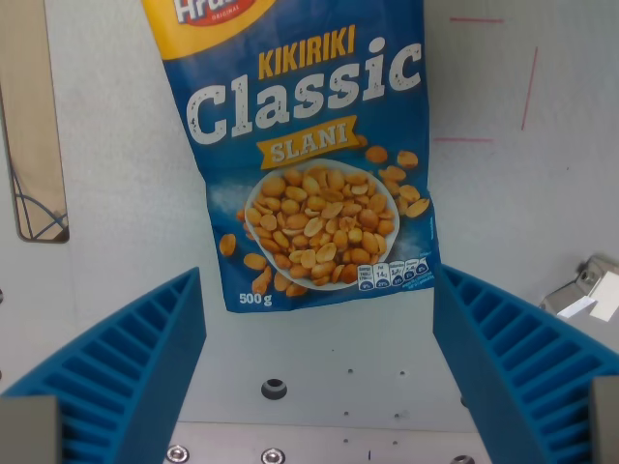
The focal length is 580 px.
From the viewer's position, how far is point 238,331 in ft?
1.08

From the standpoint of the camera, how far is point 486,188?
29.7cm

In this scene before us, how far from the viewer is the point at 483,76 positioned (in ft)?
0.90

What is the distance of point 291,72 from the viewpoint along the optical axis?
0.26 meters

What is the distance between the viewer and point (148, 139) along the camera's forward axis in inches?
11.22

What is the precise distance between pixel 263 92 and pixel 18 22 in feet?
0.37

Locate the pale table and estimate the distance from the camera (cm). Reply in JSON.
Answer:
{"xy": [117, 174], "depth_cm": 29.1}

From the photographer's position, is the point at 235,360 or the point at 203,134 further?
the point at 235,360

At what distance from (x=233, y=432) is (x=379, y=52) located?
0.24 meters

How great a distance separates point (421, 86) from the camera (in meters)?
0.25

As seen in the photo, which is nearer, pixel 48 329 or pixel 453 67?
pixel 453 67

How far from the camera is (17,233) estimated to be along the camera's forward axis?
0.30 metres

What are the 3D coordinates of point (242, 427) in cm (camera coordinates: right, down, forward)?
(-4.3, 11.6, 35.9)

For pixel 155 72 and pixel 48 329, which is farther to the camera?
pixel 48 329

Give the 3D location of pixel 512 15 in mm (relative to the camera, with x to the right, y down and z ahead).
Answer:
(89, -99, 263)

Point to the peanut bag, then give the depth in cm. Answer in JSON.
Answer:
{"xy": [309, 145], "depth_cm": 26.7}

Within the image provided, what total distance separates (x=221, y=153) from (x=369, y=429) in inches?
7.74

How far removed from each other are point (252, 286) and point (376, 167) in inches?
3.62

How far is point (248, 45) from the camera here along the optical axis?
0.25m
